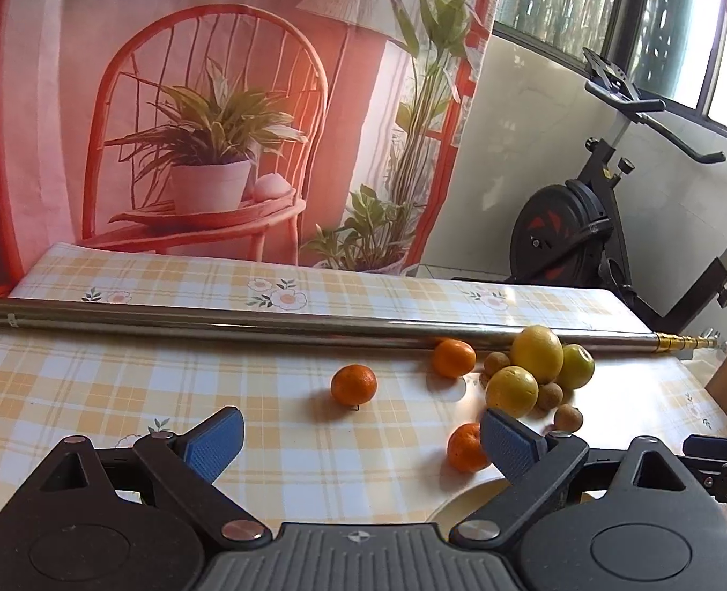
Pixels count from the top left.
the tangerine located at (353, 383) z distance from camera: 29.4 centimetres
pixel (98, 163) camera range: 42.9 centimetres
the exercise bike located at (608, 222) or pixel (333, 204) farther away: the exercise bike located at (608, 222)
range to pixel (355, 413): 30.2 centimetres
lens-to-pixel (365, 418) distance: 30.0 centimetres
pixel (535, 498) camera depth: 6.7 centimetres
dist the exercise bike located at (608, 222) to the tangerine located at (353, 383): 110.7 centimetres
sensor-to-pixel (402, 499) distance: 24.4 centimetres
